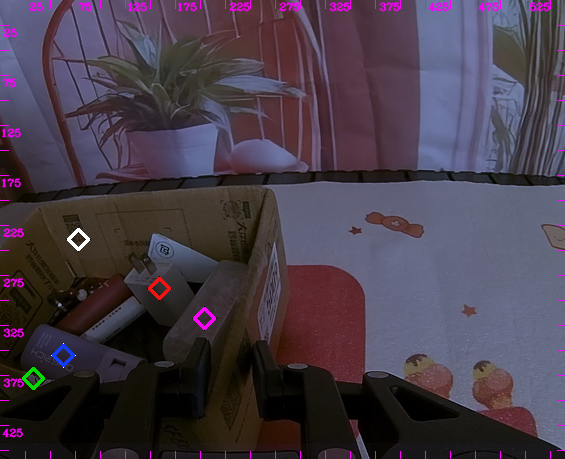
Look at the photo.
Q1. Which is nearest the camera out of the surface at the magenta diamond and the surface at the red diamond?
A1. surface at the magenta diamond

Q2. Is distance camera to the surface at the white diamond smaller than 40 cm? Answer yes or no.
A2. Yes

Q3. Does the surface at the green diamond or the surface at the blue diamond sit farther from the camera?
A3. surface at the blue diamond

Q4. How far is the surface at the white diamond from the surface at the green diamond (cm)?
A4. 18.4

